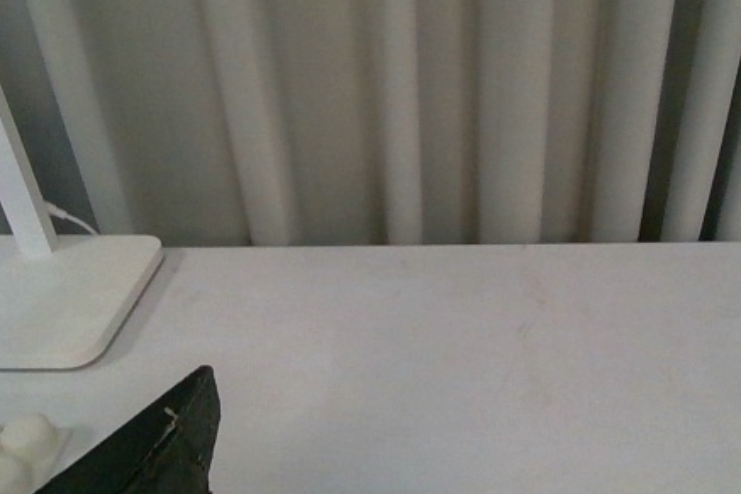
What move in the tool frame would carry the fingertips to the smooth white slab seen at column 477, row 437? 0.022 metres to the right, 0.241 metres down and 0.215 metres forward
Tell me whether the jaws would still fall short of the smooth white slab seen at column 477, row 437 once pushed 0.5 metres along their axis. nope
